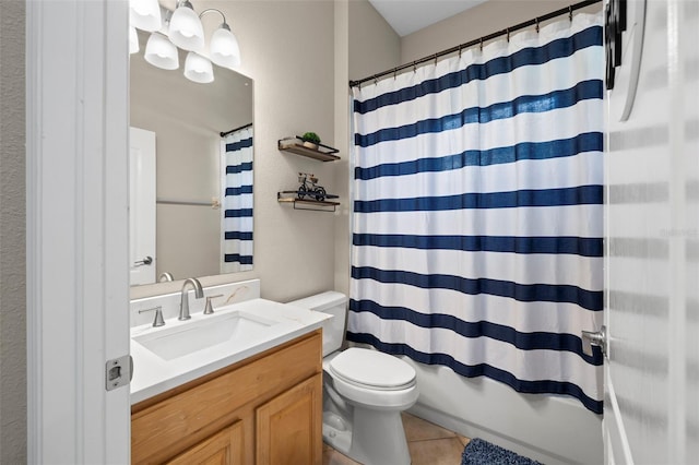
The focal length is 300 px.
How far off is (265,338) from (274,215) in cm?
86

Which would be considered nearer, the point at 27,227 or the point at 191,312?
the point at 27,227

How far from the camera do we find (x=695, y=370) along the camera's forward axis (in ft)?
0.79

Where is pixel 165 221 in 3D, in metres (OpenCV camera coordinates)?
(-0.80, -0.05, 1.31)

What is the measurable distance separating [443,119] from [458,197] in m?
0.46

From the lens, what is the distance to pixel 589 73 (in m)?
1.32

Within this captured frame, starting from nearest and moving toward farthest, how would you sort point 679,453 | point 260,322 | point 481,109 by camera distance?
point 679,453, point 260,322, point 481,109

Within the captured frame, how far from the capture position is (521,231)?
1.50 metres

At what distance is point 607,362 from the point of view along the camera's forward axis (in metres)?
0.72

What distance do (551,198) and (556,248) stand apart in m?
0.24

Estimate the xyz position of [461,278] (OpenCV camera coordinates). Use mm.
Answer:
(619, 257, 1678)

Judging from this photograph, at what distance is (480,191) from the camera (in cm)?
165

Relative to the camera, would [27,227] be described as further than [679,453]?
Yes

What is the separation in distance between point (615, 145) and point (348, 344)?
1.90 metres

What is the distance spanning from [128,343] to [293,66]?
181cm

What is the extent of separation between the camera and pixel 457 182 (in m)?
1.70

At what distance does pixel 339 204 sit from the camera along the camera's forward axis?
6.79 ft

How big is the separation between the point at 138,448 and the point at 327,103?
2.02 m

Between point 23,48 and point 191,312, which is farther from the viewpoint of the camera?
point 191,312

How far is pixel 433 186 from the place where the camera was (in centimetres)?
180

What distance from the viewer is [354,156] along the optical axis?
2.13 m

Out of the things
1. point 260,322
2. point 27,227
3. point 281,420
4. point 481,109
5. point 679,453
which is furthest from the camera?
point 481,109

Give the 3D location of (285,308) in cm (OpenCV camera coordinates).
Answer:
(-31, 36, 145)
